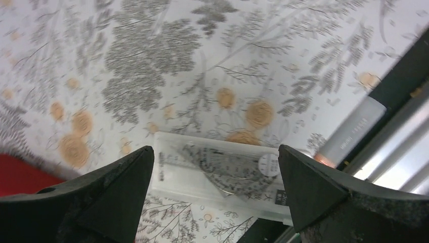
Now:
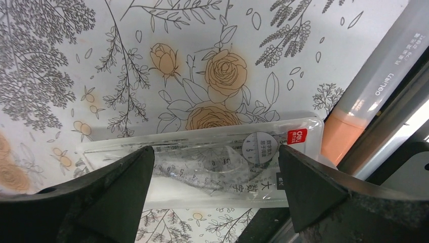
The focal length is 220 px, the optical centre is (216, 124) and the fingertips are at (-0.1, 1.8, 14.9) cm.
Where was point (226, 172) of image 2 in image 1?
[243, 179]
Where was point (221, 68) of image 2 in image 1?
[257, 110]
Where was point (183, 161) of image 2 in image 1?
[217, 162]
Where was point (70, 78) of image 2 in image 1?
[161, 94]
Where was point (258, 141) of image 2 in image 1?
[270, 159]
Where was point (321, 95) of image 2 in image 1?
[312, 140]
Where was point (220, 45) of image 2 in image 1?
[260, 97]
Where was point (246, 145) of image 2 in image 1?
[262, 160]
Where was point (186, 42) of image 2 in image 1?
[241, 91]
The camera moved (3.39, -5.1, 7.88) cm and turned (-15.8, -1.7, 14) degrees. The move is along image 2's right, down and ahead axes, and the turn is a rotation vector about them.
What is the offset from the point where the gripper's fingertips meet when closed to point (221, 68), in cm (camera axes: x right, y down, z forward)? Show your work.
Match in image 1: (257, 110)
Lens distortion: small
Without the rotation = (257, 110) rotated by (15.8, 1.7, -14) degrees = (254, 35)
Disparity in x = 254 - 221 = 33 px
Pixels from centre = 254 - 216 = 38 px
Depth = (focal length · move right - pixels from centre · move ahead) / disparity = (220 · 3.39 - 38 · 7.88) / 33 = (745.8 - 299.44) / 33 = 446.36 / 33 = 13.5 cm
Right of the camera = (x - centre x) · depth / focal length = (221 - 216) · 13.5 / 220 = 0.3 cm
Down from the camera = (y - centre y) · depth / focal length = (68 - 124) · 13.5 / 220 = -3.4 cm
Offset = (right, down, depth) - fingertips = (0.3, -3.4, 13.5) - (-0.1, 1.8, 14.9) = (0.4, -5.2, -1.4) cm
Between the fingers? no
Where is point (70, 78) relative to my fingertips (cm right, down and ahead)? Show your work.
Match in image 1: (161, 94)
Lens distortion: small
Without the rotation = (161, 94) rotated by (15.8, 1.7, -14) degrees = (151, 44)
Disparity in x = 151 - 70 = 81 px
Pixels from centre = 151 - 216 = -65 px
Depth = (focal length · move right - pixels from centre · move ahead) / disparity = (220 · 3.39 - (-65) · 7.88) / 81 = (745.8 - (-512.2)) / 81 = 1258 / 81 = 15.5 cm
Right of the camera ≈ -10.5 cm
Down from the camera ≈ -3.3 cm
Offset = (right, down, depth) - fingertips = (-10.5, -3.3, 15.5) - (-0.1, 1.8, 14.9) = (-10.4, -5.1, 0.6) cm
Between the fingers? no
